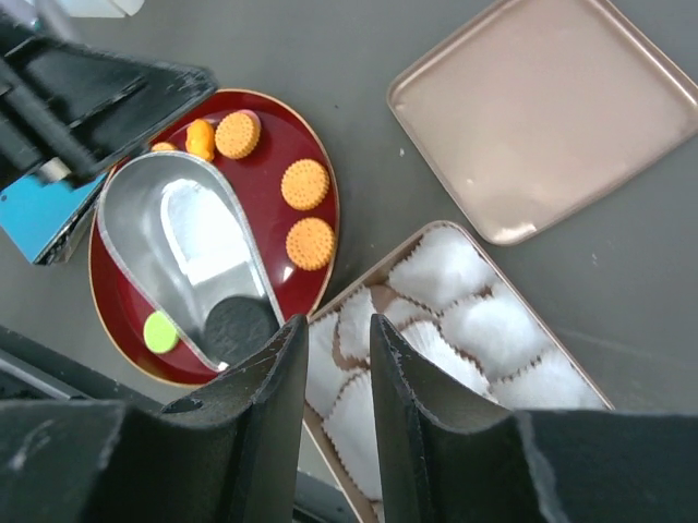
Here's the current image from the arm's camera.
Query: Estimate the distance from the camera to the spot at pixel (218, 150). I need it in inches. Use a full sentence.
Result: The distance from the camera to the spot at pixel (218, 150) comes out to 17.9in.
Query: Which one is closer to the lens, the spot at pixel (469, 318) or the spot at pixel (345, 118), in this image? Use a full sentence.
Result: Checking the spot at pixel (469, 318) against the spot at pixel (345, 118), the one with less depth is the spot at pixel (469, 318).
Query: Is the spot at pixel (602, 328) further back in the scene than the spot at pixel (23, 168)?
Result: yes
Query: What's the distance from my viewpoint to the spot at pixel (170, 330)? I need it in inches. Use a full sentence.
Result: The spot at pixel (170, 330) sits 17.1in from the camera.
